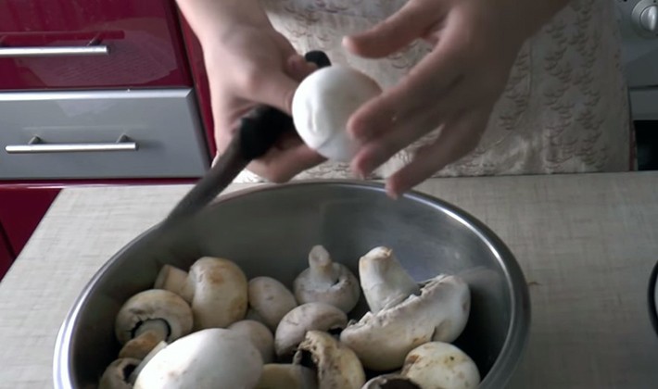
I need to know which of the knife near [240, 151] and the metal drawer handle near [70, 147] is farther from the camera. Reply in plain English. For the knife near [240, 151] versus the metal drawer handle near [70, 147], the deeper object is the metal drawer handle.
How far back from the lens is the mushroom cap near [411, 323]? A rough figure will do. Reply in plain English. Measured from the camera, the mushroom cap near [411, 323] is 80 centimetres away.
how far apart the black knife handle near [270, 120] and the mushroom cap near [411, 323]
A rough figure will do. Reply in plain English. From the black knife handle near [270, 120] to the mushroom cap near [411, 323] it is 16 centimetres.
So how far away from us is the black knife handle near [270, 120] in this picture? A rough figure will do. Reply in plain English. The camera is separated from the black knife handle near [270, 120] by 79 centimetres.
